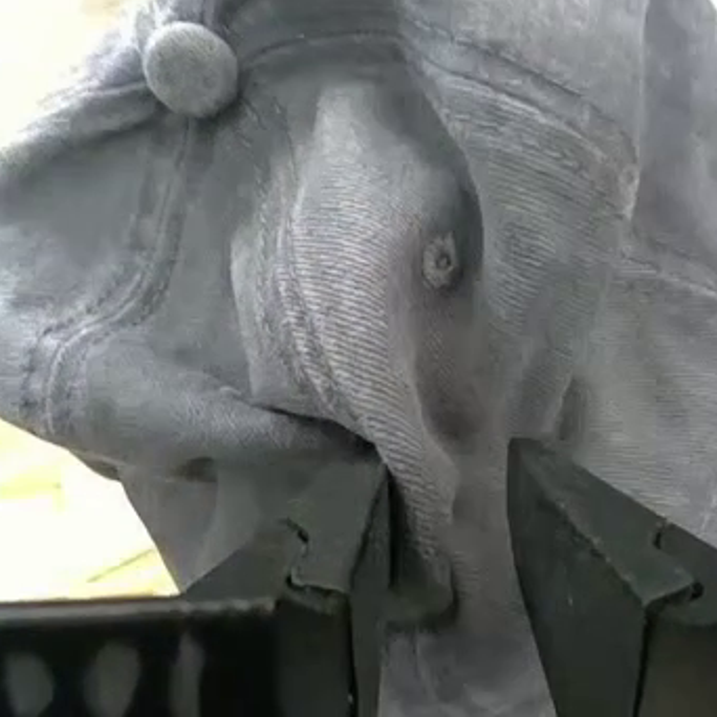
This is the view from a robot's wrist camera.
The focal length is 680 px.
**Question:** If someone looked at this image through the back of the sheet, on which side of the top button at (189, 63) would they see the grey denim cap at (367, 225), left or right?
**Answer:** left

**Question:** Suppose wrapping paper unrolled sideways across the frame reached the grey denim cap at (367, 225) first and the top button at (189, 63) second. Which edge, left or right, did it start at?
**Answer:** right

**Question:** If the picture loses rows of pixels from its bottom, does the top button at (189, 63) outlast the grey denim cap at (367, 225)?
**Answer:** yes

